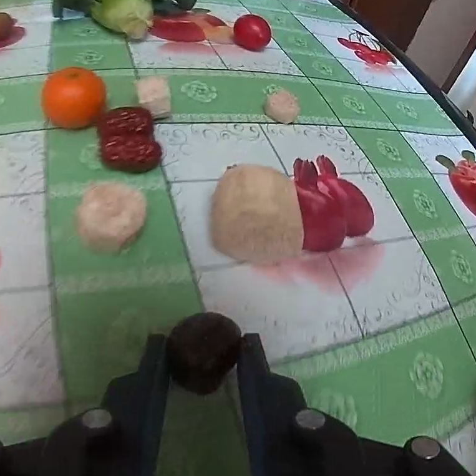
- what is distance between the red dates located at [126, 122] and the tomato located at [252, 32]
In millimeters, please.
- roughly 162 mm
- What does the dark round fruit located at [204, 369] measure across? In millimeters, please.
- Looks like 23 mm.
